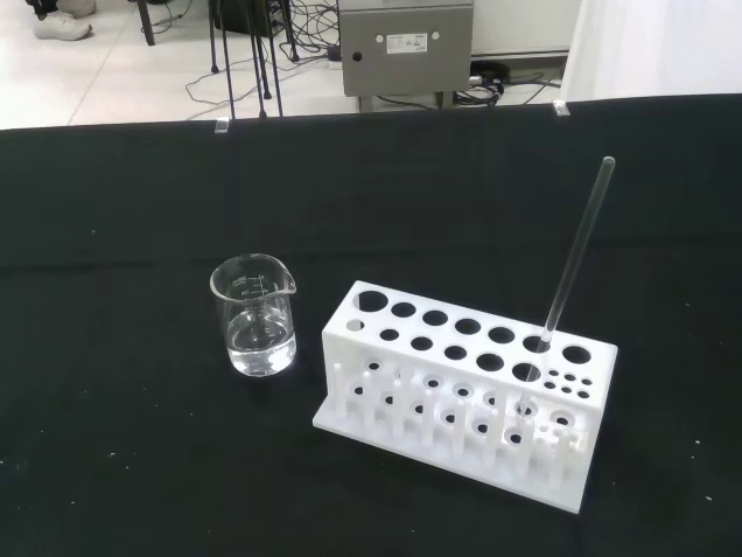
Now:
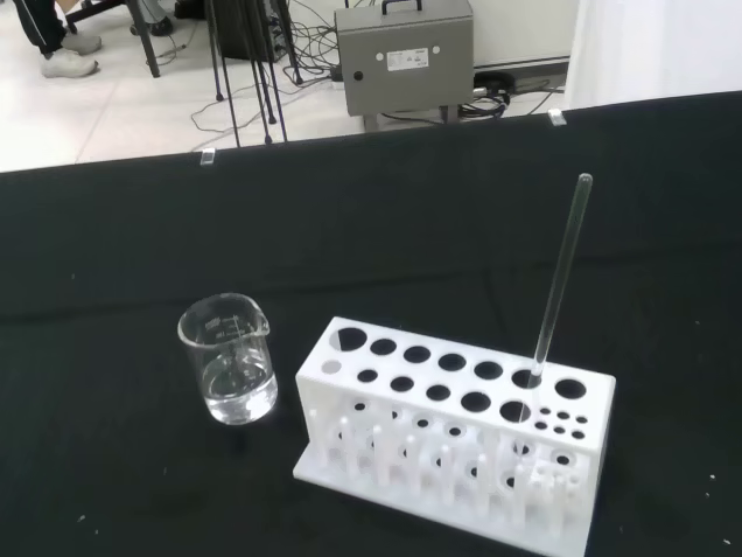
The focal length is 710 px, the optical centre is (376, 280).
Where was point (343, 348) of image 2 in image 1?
[365, 309]
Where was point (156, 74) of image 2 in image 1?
[152, 42]
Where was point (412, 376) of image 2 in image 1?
[431, 337]
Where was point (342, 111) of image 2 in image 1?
[338, 91]
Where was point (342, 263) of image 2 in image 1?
[355, 233]
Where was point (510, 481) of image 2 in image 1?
[514, 438]
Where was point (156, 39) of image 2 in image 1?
[153, 6]
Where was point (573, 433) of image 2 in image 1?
[579, 393]
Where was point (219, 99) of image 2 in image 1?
[215, 71]
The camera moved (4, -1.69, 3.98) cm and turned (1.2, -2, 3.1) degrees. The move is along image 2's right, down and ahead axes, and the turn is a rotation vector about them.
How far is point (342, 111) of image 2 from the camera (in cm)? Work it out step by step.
In image 1: (338, 91)
Lens distortion: small
Corrected for the turn = (338, 91) rotated by (-1.2, 2, -3.1) degrees = (353, 109)
Parallax in x = 353 - 342 = 11 px
Pixels from centre = 353 - 376 = -23 px
Depth = (focal length · move right - pixels from centre · move ahead) / parallax = (710 · 4 - (-23) · 3.98) / 11 = (2840 - (-91.54)) / 11 = 2931.54 / 11 = 266.5 cm
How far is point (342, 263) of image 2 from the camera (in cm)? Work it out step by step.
In image 1: (355, 233)
Lens distortion: small
Corrected for the turn = (355, 233) rotated by (-1.2, 2, -3.1) degrees = (378, 248)
Parallax in x = 378 - 342 = 36 px
Pixels from centre = 378 - 376 = 2 px
Depth = (focal length · move right - pixels from centre · move ahead) / parallax = (710 · 4 - 2 · 3.98) / 36 = (2840 - 7.96) / 36 = 2832.04 / 36 = 78.7 cm
